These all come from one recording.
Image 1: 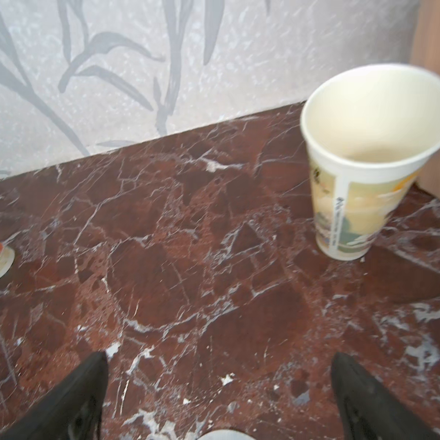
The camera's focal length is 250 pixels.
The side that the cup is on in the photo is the right.
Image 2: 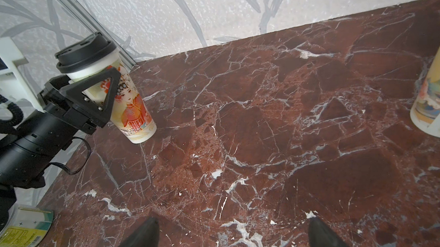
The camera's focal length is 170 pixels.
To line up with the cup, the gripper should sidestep left.
